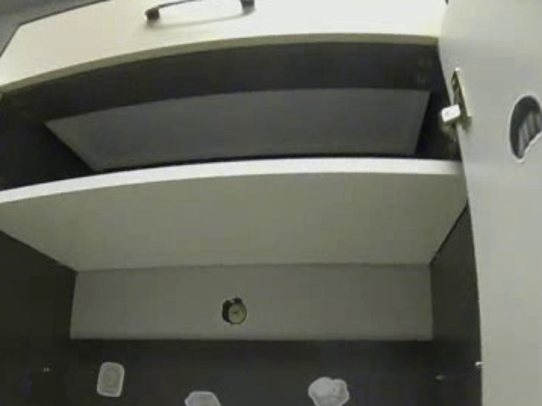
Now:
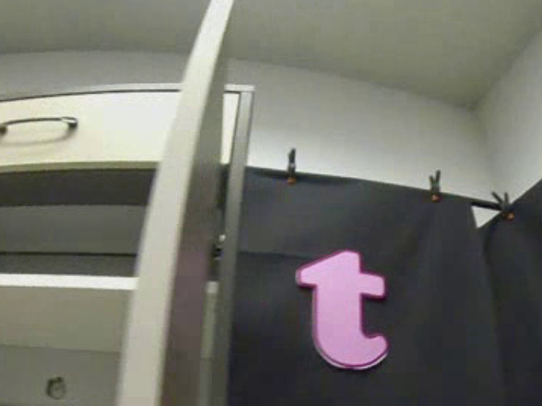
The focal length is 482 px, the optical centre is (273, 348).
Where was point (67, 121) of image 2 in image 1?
out of view
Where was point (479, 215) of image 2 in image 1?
out of view
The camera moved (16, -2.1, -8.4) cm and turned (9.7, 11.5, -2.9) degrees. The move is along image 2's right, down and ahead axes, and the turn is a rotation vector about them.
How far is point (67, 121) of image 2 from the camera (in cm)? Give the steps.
Same point in image 1: out of view, so can't triangulate
Depth by eye ~ 50.3 cm
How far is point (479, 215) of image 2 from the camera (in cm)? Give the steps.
Same point in image 1: out of view, so can't triangulate
Depth by eye ~ 109.7 cm
